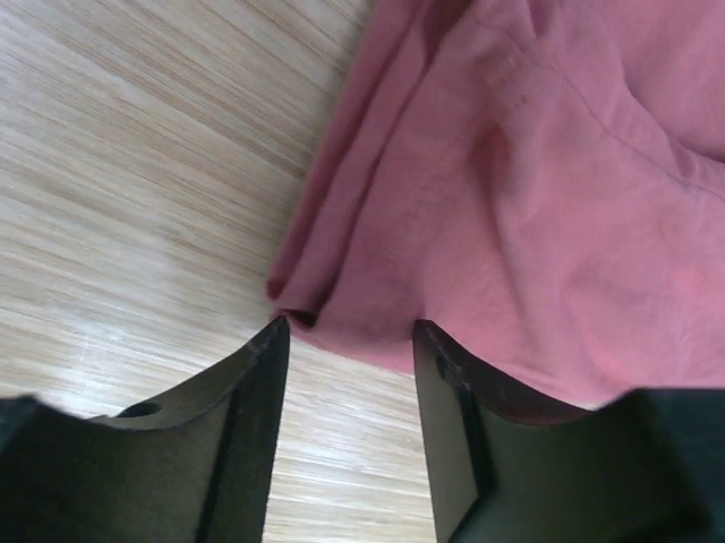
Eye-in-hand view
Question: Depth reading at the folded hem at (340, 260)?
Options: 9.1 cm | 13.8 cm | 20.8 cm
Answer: 13.8 cm

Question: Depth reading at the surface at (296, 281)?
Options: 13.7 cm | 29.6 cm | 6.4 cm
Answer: 13.7 cm

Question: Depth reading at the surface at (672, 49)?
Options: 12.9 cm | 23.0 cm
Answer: 12.9 cm

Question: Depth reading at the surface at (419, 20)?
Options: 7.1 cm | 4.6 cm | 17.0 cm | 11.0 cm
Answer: 11.0 cm

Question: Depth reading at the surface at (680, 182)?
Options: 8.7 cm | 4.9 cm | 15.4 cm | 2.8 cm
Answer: 15.4 cm

